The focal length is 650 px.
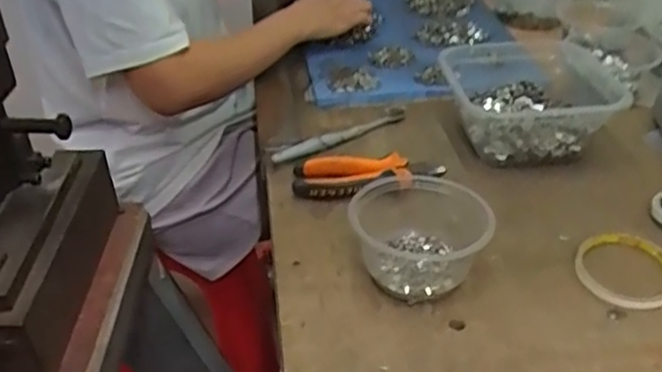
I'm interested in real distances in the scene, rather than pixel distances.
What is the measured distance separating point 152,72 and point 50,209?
0.980 ft

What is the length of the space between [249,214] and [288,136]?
9.34 inches

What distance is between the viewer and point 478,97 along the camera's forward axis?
0.757 meters

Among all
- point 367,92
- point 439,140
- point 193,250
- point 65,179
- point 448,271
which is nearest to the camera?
point 448,271

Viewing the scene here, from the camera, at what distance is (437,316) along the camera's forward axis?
0.520 meters

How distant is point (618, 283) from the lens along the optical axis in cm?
54.3

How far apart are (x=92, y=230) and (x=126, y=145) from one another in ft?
0.841

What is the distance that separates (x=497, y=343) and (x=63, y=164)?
16.39 inches

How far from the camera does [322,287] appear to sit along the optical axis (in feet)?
1.809

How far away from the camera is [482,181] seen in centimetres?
68.2

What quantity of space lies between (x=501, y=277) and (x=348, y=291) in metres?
0.129

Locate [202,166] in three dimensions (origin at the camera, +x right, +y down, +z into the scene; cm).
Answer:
(-18.0, -2.7, 91.4)

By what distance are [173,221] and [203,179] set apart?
86 millimetres

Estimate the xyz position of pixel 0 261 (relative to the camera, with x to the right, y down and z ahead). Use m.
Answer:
(-0.248, 0.056, 0.490)

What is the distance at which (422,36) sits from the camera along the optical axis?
0.956 meters

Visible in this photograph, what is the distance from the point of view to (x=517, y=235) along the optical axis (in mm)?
590

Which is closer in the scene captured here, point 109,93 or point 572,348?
point 572,348

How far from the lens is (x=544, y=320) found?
1.669ft

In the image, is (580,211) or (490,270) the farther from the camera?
(580,211)

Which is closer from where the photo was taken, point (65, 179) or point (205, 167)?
point (65, 179)

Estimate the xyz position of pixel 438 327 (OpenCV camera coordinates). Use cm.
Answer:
(8.4, 11.1, 51.2)

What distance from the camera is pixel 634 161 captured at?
2.184 feet

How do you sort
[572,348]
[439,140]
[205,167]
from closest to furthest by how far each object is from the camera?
[572,348] → [439,140] → [205,167]
